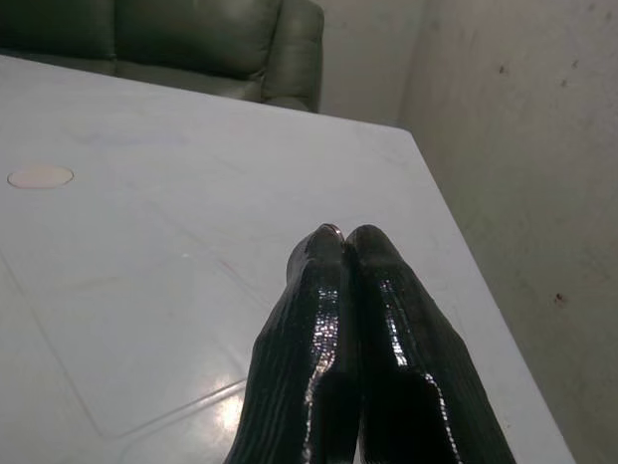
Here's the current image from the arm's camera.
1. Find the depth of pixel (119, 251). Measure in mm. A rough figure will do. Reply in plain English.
That's 257 millimeters.
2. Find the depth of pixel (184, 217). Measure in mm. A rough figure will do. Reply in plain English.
That's 305 millimeters.
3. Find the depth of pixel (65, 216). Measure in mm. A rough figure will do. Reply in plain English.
That's 283 millimeters.
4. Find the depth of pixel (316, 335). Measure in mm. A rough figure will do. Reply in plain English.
That's 63 millimeters.
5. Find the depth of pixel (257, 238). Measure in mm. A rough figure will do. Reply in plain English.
That's 293 millimeters.
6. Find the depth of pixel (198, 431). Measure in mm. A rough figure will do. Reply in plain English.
That's 164 millimeters.
